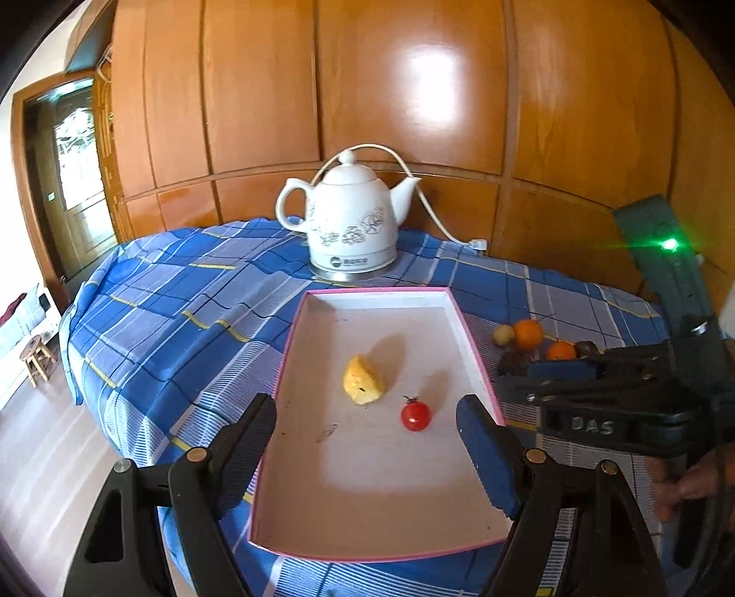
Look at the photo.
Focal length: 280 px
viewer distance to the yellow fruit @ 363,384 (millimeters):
245
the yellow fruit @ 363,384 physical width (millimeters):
41
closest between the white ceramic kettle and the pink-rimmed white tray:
pink-rimmed white tray
